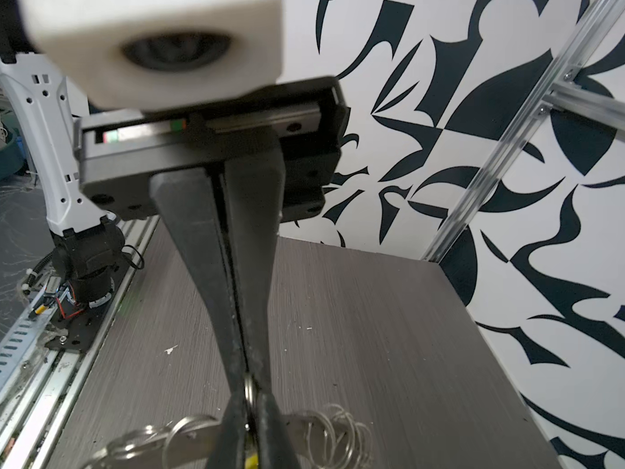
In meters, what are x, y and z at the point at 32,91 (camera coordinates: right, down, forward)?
(-0.301, -0.146, 0.273)

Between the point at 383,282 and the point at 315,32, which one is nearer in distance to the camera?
the point at 315,32

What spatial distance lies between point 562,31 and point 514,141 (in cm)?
18.4

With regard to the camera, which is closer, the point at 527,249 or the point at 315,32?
the point at 315,32

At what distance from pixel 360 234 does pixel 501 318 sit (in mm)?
338

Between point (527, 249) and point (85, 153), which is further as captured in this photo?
point (527, 249)

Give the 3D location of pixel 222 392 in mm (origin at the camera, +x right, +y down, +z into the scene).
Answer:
(-131, 213, 415)

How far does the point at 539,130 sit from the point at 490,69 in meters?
0.157

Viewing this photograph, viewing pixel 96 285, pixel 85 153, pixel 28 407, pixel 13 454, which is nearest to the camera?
pixel 85 153

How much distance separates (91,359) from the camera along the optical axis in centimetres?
37.8

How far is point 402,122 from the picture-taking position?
698 mm

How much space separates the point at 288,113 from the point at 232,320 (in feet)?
0.233

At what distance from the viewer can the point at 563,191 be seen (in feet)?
2.130

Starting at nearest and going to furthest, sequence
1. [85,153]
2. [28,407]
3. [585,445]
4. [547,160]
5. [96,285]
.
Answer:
[85,153] < [28,407] < [96,285] < [585,445] < [547,160]

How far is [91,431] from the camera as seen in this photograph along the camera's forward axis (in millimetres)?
323

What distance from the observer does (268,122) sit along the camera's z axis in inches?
4.19

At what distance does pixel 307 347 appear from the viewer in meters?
0.526

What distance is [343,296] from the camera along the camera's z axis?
649 millimetres

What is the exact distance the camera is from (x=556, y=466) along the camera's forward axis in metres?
0.534

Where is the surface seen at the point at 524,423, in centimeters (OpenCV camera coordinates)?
(33.6, 29.0, 57.2)

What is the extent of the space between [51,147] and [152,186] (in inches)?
13.24

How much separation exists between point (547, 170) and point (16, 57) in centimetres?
86.0

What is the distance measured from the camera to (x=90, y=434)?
0.320m
